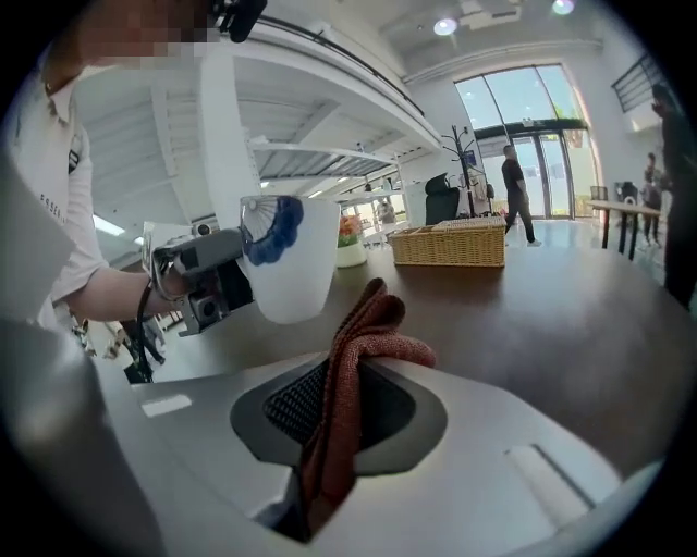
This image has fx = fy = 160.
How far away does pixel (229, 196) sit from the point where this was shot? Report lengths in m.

Roughly 0.665 metres.

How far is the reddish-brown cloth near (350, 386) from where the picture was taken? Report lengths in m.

Roughly 0.087 metres.

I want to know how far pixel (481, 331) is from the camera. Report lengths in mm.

Roughly 174 millimetres.

